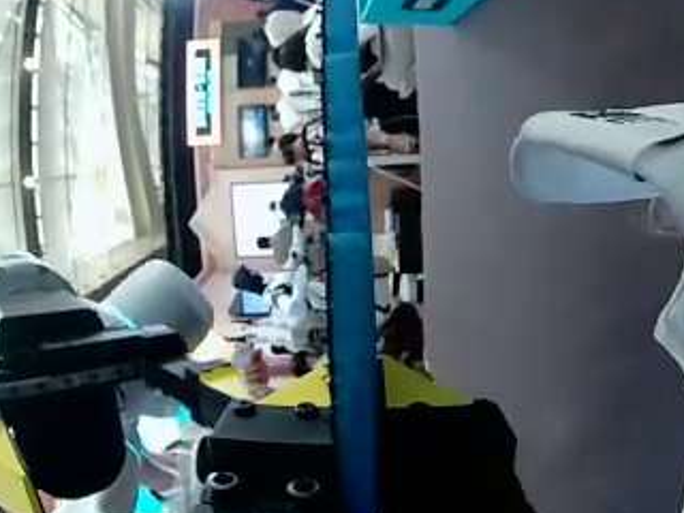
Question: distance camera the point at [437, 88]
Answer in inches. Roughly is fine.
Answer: Approximately 28 in

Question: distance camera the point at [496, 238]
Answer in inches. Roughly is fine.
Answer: Approximately 21 in

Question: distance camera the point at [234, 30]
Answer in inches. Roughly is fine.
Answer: Approximately 230 in

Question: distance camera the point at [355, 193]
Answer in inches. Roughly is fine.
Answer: Approximately 3 in

